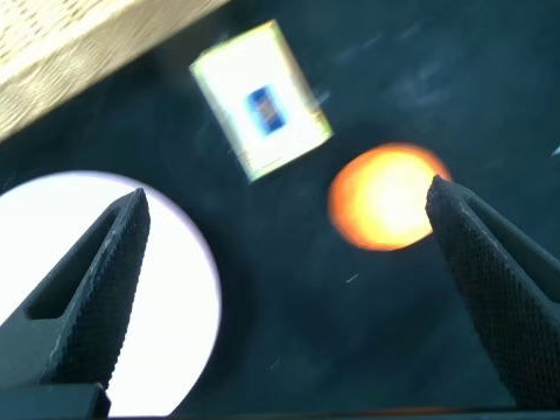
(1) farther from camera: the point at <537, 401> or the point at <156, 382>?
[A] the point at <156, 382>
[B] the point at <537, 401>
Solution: A
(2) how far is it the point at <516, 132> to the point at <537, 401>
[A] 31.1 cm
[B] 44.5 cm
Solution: A
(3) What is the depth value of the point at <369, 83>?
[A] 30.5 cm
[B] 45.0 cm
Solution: A
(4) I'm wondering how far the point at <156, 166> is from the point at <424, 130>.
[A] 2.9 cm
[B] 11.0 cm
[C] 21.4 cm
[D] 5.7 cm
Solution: C
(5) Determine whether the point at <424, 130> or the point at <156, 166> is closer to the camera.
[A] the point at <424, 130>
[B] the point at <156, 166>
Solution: B
